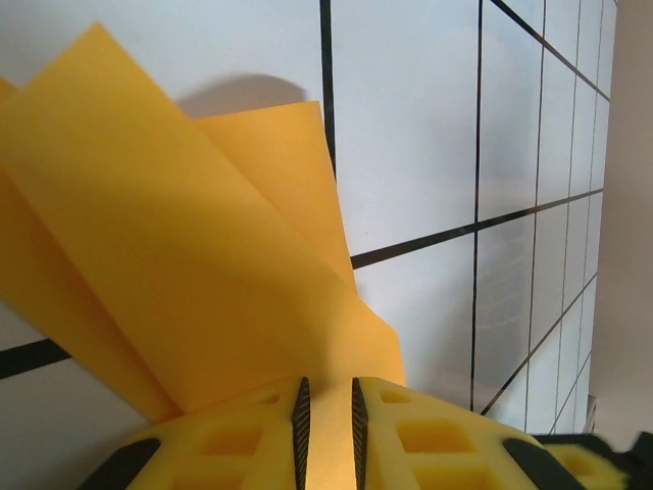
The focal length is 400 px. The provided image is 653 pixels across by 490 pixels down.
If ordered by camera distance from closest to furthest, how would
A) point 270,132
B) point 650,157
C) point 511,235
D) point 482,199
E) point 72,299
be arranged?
point 72,299 < point 270,132 < point 482,199 < point 511,235 < point 650,157

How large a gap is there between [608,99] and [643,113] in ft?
0.232

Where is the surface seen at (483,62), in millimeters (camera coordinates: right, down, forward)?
(68, -80, 173)

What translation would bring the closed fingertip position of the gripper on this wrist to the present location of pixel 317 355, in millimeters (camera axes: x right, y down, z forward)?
(-3, -8, 3)

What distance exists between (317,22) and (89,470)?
0.103m

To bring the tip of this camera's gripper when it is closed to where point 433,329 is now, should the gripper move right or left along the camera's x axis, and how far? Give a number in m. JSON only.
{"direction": "right", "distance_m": 0.041}

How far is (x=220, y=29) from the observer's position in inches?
3.03

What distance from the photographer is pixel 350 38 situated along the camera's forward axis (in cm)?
10.6

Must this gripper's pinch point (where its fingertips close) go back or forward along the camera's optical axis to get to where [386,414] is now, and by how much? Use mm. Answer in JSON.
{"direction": "back", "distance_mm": 23}

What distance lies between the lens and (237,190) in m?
0.077

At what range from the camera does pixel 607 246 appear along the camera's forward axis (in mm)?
517

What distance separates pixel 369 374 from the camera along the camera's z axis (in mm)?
113

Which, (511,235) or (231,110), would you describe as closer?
(231,110)

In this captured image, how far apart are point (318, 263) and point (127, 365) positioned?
0.044 m

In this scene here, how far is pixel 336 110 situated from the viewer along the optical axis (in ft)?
0.341

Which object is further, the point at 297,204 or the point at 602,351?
the point at 602,351

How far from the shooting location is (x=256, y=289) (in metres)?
0.083

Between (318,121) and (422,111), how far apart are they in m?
0.057

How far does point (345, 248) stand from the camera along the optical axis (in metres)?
0.107

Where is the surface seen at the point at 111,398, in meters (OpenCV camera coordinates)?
(-0.036, 0.025, 0.067)

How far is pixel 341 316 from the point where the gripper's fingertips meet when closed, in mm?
19

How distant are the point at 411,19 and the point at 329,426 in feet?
0.405

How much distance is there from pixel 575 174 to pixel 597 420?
0.415 metres

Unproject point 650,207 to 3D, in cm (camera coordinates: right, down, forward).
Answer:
(40.0, -4.9, 49.0)

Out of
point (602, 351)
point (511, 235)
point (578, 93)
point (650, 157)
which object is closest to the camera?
point (511, 235)

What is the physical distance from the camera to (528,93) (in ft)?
0.737
